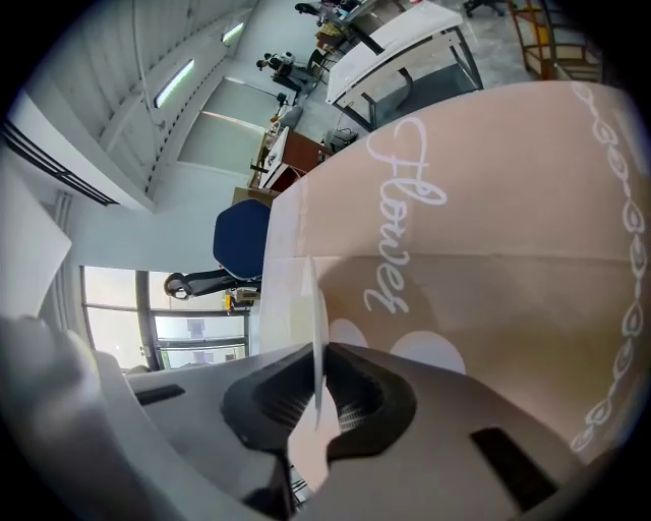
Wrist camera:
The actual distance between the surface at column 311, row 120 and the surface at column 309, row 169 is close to 89.5 inches.
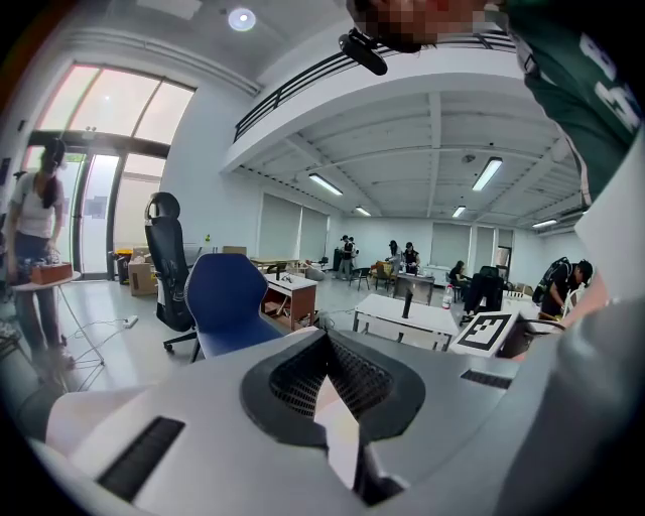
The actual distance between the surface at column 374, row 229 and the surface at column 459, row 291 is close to 132.2 inches.
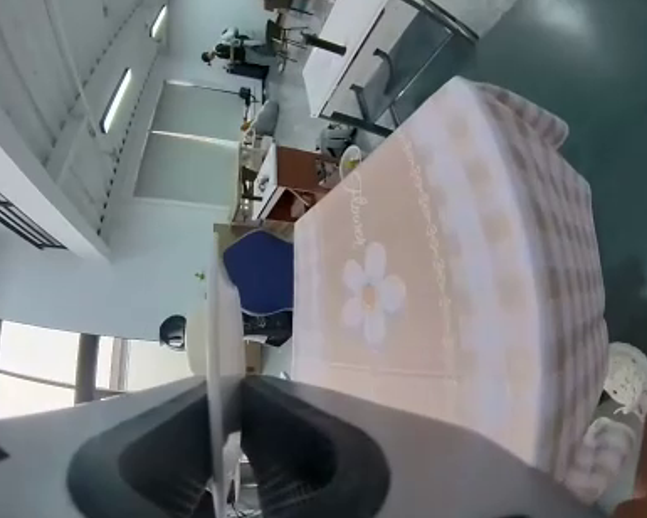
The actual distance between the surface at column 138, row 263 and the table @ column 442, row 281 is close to 154.3 inches.
